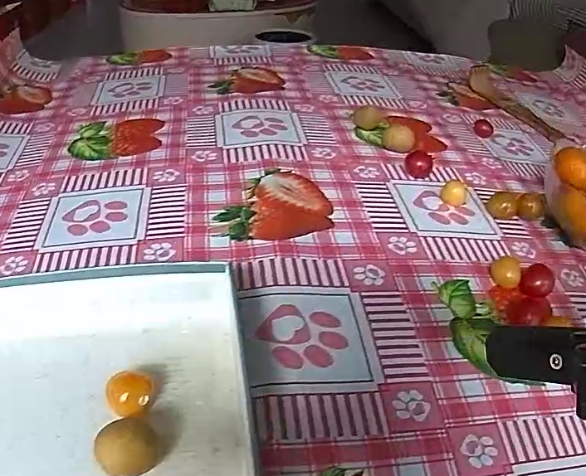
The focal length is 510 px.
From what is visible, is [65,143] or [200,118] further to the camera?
[200,118]

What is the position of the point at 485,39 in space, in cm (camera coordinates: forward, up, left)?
(147.9, 66.4, -61.1)

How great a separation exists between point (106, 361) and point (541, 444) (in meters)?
0.227

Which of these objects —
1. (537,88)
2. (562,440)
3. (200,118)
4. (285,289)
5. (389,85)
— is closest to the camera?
(562,440)

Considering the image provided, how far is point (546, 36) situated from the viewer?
1.292m

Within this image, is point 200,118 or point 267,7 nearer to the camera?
point 200,118

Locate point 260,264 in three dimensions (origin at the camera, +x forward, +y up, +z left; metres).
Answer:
(0.308, -0.016, 0.020)

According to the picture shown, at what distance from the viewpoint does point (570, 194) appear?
354 mm

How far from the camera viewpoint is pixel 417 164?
1.313 ft

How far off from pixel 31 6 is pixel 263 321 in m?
3.410

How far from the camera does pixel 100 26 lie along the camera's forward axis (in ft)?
9.460

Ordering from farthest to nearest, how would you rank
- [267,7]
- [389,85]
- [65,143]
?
[267,7] > [389,85] > [65,143]

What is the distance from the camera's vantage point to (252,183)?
37.9 cm

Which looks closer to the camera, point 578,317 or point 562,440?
point 562,440

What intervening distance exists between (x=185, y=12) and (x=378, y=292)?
1601 millimetres

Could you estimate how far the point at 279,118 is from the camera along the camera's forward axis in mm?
472

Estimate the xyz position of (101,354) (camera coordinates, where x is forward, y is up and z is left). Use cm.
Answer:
(24.2, -5.7, 9.7)

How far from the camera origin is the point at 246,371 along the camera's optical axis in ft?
0.673

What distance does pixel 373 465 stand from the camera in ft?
0.691

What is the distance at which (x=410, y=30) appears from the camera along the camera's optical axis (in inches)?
103.98

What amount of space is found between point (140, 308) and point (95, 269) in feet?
0.107

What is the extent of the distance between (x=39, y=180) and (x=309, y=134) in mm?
231

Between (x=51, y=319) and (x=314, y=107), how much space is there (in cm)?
34.2
